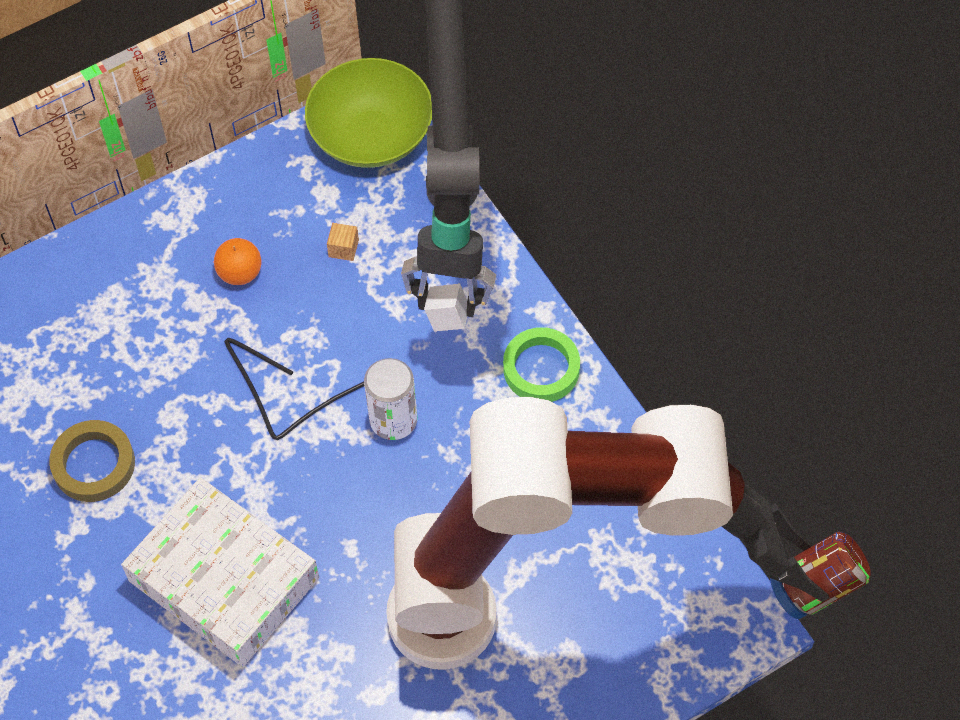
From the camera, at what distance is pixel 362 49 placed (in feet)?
13.374

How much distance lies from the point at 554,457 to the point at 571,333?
0.657 metres

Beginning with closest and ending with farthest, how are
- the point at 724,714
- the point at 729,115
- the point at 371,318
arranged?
the point at 371,318
the point at 724,714
the point at 729,115

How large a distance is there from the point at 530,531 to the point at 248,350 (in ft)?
2.364

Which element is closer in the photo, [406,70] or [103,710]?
[103,710]

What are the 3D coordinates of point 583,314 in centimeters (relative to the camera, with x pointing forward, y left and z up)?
(377.1, -19.7, 8.7)

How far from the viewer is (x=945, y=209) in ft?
12.699

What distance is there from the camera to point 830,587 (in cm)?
245.9

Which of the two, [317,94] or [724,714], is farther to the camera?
[724,714]

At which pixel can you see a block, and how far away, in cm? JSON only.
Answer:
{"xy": [446, 307], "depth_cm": 257.9}

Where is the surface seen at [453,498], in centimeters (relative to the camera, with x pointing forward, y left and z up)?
(228.1, 3.1, -15.9)

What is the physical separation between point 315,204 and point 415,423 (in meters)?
0.396

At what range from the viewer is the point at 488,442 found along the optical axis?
215.4 cm

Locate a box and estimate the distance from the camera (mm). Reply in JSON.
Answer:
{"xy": [221, 571], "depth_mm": 2558}

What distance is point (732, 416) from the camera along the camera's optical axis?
3.663 m

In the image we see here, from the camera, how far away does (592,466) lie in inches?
86.07

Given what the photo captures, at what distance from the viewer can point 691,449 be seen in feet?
7.395

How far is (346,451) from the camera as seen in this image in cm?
270.5

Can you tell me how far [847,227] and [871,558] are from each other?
694mm
